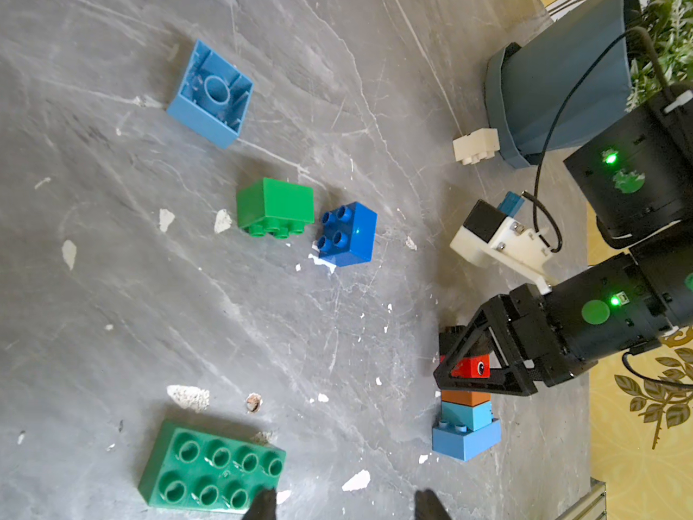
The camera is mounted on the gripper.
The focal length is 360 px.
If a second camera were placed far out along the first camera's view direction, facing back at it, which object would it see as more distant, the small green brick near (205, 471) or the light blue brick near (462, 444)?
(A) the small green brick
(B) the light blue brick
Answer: (A) the small green brick
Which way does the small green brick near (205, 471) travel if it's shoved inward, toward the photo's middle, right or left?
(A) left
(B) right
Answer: (B) right
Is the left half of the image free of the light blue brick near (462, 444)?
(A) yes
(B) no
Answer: (A) yes
